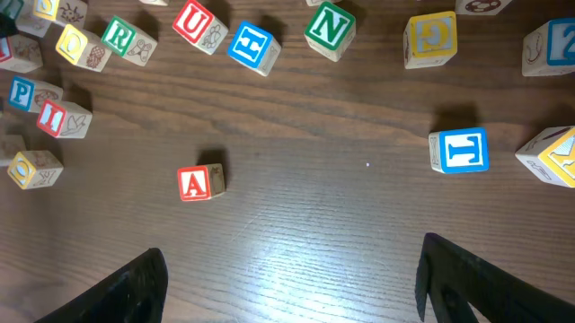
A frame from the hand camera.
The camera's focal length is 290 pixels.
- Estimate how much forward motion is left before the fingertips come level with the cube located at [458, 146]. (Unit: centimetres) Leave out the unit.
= 11.6
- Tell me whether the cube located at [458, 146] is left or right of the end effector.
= right
